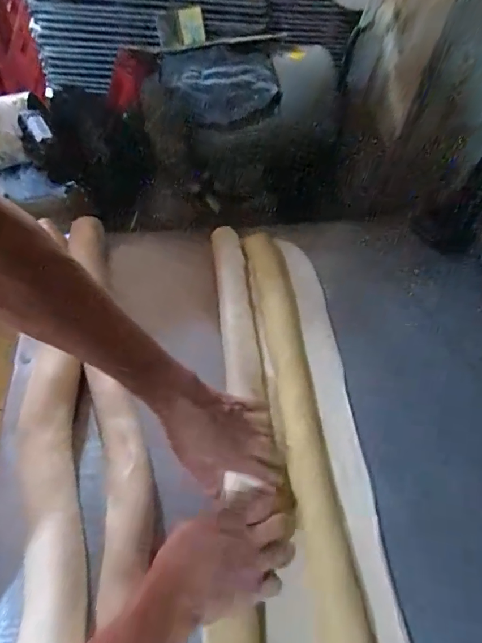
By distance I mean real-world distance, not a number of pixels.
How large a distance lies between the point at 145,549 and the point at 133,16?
915mm

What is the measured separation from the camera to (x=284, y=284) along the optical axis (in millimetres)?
707

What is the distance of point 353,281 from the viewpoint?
3.102 ft

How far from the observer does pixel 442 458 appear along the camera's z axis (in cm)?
78.2

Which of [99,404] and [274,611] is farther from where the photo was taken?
[99,404]

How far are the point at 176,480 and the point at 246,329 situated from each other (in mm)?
230

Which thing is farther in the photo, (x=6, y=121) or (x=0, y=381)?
(x=0, y=381)

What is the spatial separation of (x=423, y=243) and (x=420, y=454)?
42.2 cm

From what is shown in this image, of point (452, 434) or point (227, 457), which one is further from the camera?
point (452, 434)

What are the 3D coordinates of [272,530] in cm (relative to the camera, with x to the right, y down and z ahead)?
(3.4, 22.2, 44.8)

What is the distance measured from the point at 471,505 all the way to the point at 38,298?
0.763m

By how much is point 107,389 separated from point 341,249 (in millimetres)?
624

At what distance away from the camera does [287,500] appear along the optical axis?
0.492m

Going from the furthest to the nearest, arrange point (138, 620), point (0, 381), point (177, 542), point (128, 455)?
point (0, 381) → point (128, 455) → point (177, 542) → point (138, 620)

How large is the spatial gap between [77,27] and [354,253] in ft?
2.349

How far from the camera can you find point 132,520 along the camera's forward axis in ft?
1.512

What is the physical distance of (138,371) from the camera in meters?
0.413

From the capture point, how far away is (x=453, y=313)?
2.806 ft

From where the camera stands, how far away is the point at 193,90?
0.732 m

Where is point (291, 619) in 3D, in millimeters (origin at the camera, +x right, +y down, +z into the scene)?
(57, 334, 472)

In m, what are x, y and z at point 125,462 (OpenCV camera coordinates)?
(-0.138, 0.167, 0.501)

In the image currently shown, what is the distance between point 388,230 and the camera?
2.945 ft

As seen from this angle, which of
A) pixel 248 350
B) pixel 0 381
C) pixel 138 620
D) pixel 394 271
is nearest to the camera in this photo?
pixel 138 620
